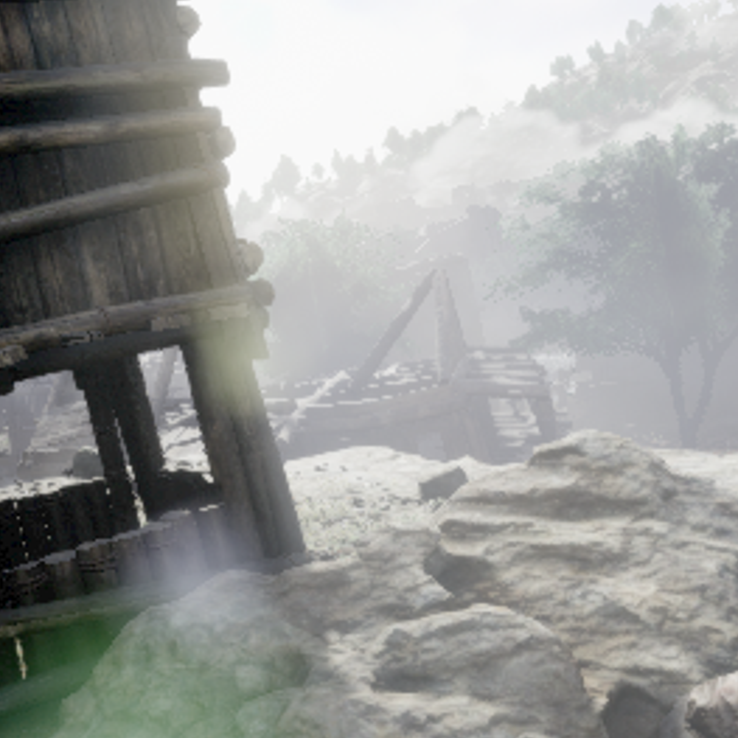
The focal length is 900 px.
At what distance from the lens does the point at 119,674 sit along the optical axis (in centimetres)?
580

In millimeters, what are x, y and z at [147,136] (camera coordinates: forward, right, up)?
(7379, -1852, 1886)

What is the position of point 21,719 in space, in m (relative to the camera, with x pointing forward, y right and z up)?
(6.44, -2.71, -2.74)

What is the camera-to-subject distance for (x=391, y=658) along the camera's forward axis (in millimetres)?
5223

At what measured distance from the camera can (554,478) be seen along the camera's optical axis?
6566 mm

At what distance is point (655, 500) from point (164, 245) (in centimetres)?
429

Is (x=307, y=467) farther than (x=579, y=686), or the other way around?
(x=307, y=467)

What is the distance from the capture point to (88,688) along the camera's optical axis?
591 centimetres

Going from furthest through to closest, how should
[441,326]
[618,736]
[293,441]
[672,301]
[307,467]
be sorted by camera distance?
[672,301] > [441,326] > [293,441] > [307,467] > [618,736]

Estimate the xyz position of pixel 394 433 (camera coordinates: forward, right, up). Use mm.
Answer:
(26184, 582, -1950)

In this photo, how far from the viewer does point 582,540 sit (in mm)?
5929

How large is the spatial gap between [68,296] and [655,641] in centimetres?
488

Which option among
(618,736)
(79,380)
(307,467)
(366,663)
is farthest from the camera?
(307,467)

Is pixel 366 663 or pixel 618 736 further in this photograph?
pixel 366 663

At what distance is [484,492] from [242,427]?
241 cm

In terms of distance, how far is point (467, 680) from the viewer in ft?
16.3

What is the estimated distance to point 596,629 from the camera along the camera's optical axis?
17.4 ft

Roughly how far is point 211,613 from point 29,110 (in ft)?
13.7

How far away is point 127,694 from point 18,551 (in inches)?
194

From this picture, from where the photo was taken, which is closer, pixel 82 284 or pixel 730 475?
pixel 82 284

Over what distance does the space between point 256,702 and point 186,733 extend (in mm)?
543

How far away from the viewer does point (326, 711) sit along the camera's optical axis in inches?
188

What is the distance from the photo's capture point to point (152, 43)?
24.9ft
